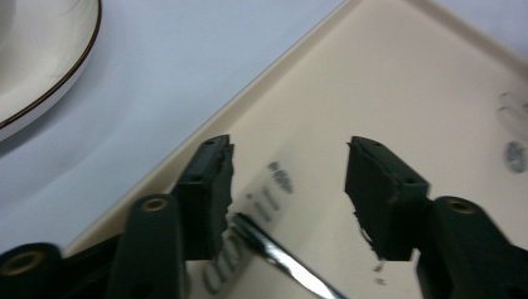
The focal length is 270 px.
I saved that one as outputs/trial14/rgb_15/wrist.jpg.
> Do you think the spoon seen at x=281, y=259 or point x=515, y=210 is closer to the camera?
The spoon seen at x=281, y=259.
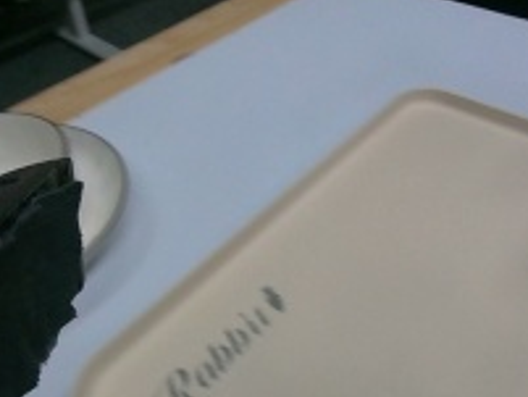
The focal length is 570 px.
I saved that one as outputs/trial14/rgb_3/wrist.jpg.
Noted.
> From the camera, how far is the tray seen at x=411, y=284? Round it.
~35 cm.
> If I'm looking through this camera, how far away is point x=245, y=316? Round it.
~34 cm.
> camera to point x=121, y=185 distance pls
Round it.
~39 cm.
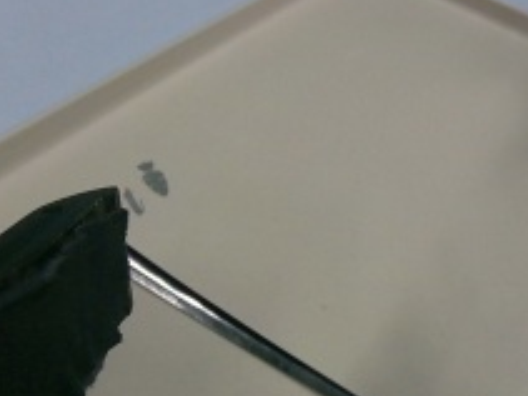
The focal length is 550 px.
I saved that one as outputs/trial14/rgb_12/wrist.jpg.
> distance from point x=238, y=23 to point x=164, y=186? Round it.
~12 cm.
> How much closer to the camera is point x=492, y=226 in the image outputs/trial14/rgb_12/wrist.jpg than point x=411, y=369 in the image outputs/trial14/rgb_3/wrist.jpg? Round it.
8 cm.
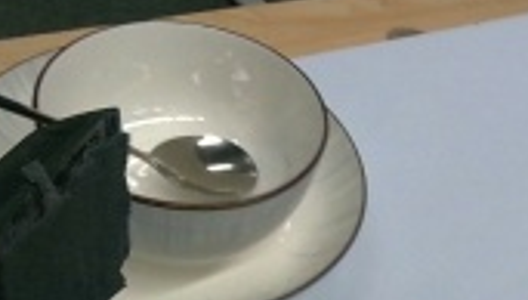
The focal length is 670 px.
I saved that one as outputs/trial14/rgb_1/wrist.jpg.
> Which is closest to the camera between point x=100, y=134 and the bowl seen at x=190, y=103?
Point x=100, y=134.
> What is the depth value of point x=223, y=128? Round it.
~31 cm.
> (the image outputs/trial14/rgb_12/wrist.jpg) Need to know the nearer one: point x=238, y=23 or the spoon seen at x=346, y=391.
The spoon seen at x=346, y=391.
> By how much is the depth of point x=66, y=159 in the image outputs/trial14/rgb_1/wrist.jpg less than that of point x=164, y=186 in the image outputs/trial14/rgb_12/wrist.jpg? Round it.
14 cm.
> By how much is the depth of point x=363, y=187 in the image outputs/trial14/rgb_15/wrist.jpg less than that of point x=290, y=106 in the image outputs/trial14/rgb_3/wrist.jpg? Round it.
41 cm.
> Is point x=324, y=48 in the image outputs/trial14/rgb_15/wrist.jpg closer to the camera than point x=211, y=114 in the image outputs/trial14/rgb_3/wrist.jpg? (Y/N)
Y.
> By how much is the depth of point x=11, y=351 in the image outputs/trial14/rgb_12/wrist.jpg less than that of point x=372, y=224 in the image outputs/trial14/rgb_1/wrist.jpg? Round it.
27 cm.
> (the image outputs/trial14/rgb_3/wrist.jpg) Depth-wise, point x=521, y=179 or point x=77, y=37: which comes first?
Point x=521, y=179.
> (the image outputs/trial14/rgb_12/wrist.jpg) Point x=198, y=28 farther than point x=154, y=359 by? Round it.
~11 cm.
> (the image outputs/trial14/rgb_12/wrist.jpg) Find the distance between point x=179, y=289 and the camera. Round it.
~19 cm.
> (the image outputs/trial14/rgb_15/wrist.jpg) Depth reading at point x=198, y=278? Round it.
~12 cm.
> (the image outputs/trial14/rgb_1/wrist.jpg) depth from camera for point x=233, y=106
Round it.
~31 cm.
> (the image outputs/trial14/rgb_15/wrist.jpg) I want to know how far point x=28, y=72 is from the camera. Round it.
~13 cm.
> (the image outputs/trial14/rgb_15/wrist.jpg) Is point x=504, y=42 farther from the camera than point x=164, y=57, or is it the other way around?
Point x=504, y=42.
